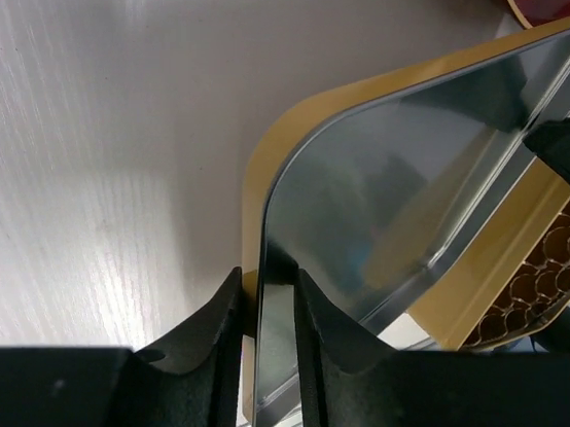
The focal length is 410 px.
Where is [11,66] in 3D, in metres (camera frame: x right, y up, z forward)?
(-0.081, 0.044, 0.118)

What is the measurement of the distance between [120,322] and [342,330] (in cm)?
14.3

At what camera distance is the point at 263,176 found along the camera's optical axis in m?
0.102

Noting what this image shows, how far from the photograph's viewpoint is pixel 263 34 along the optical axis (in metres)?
0.152

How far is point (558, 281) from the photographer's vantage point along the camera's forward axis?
1.203ft

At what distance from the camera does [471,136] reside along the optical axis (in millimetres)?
187

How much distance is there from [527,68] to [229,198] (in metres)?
0.140

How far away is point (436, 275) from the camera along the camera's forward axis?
26.4 centimetres

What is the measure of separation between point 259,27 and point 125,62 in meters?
0.050

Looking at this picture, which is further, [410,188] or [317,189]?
[410,188]

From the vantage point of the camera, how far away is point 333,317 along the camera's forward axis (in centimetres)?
9.5

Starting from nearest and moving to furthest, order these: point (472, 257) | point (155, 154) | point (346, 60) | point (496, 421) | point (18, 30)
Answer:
point (496, 421) → point (18, 30) → point (155, 154) → point (346, 60) → point (472, 257)

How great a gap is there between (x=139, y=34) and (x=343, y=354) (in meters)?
0.117

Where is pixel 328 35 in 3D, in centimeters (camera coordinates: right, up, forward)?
(1.8, 7.2, 16.6)

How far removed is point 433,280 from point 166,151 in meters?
0.190

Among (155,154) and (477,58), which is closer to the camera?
(477,58)

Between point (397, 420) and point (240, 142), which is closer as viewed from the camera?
point (397, 420)

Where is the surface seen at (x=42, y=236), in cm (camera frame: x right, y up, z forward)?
(-9.2, -0.9, 15.0)

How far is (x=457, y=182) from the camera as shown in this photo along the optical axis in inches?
8.36

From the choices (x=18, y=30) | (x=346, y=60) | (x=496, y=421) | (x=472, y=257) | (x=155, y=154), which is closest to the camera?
(x=496, y=421)

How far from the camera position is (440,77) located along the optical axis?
122mm

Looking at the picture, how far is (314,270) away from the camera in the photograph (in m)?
0.163

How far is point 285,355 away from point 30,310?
110 millimetres
